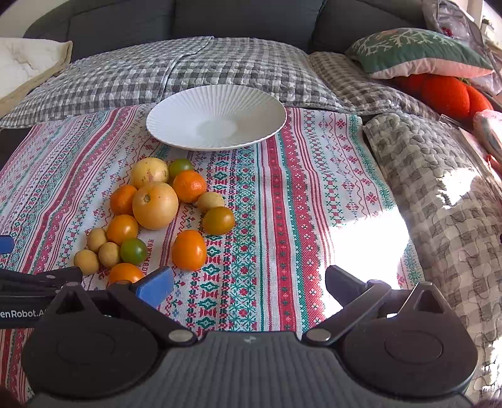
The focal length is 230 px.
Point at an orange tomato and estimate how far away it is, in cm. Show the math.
Pixel: (189, 251)
Edges: (189, 229), (189, 270)
Apparent size = 270 − 229 = 41 px
Real size ≈ 3.7 cm
Distance = focal length × real size ÷ apparent size = 230 × 3.7 ÷ 41 = 20.8 cm
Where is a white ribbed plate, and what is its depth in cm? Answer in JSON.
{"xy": [211, 118], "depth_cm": 36.7}
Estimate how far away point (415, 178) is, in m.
0.266
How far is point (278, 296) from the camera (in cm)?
19.5
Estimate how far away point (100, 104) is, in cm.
39.5
